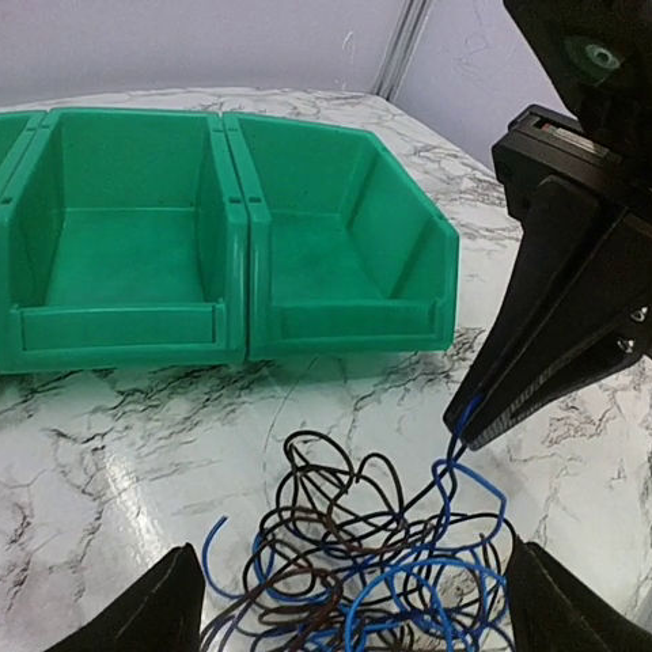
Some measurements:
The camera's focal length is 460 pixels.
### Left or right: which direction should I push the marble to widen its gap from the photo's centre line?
Left.

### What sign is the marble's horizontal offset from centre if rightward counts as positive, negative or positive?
Negative.

